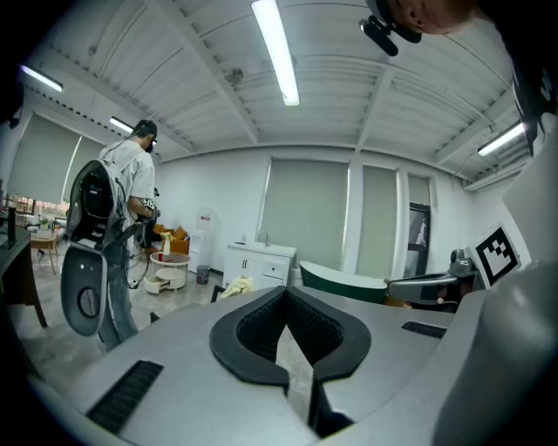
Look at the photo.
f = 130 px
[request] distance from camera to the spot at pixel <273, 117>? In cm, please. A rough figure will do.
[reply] 183 centimeters or so.
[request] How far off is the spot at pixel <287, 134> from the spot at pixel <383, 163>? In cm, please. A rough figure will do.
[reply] About 191 centimeters apart.
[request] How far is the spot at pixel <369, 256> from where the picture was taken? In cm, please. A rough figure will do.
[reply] Roughly 200 centimeters.
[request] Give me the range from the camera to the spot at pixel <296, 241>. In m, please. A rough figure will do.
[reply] It's 2.30 meters away.
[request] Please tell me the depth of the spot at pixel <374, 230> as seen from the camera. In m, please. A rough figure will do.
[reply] The camera is 2.03 meters from the spot at pixel <374, 230>.
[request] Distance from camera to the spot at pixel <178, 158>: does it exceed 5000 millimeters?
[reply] no
